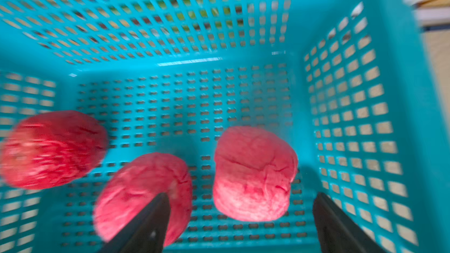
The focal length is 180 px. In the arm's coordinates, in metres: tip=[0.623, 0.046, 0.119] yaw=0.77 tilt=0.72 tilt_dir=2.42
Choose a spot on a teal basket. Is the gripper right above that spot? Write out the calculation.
Teal basket: at (185, 41)
Where the gripper would land: (244, 192)
Offset right in the image ~ -0.064 m
Offset up in the image ~ 0.129 m
Image right, in the arm's axes = (cos(yaw), sin(yaw)) = (cos(0.77), sin(0.77)) = (0.718, 0.696)
Image up, in the arm's axes = (-sin(yaw), cos(yaw)) = (-0.696, 0.718)
Move = offset right * image right + offset up * image up = -0.064 * (0.718, 0.696) + 0.129 * (-0.696, 0.718) = (-0.136, 0.048) m
New position = tip + move = (0.623, 0.046) + (-0.136, 0.048) = (0.487, 0.094) m
Length of the move = sqrt((-0.136)**2 + 0.048**2) = 0.144 m
Lined up (within 0.02 m)? 0.144 >= 0.02, so no
